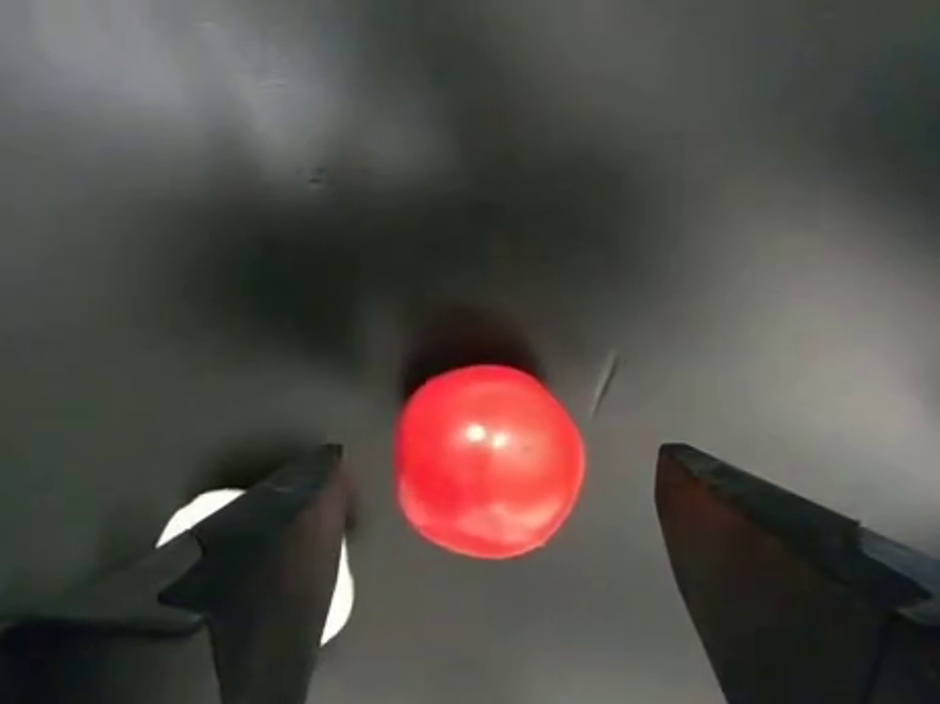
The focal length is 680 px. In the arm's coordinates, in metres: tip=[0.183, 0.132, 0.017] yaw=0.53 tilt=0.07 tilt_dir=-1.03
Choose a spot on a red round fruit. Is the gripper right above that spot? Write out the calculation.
Red round fruit: at (492, 460)
Spot straight below the gripper: (521, 481)
Offset right in the image ≈ -0.006 m
Offset up in the image ≈ 0.006 m
Image right, in the arm's axes = (cos(yaw), sin(yaw)) = (cos(0.53), sin(0.53)) = (0.863, 0.506)
Image up, in the arm's axes = (-sin(yaw), cos(yaw)) = (-0.506, 0.863)
Move = offset right × image right + offset up × image up = -0.006 × (0.863, 0.506) + 0.006 × (-0.506, 0.863) = (-0.008, 0.002) m
Goal = tip + move = (0.183, 0.132) + (-0.008, 0.002) = (0.175, 0.134) m
Distance to move = √((-0.008)² + 0.002²) = 0.008 m
Lined up (within 0.02 m)? 0.008 < 0.02, so yes
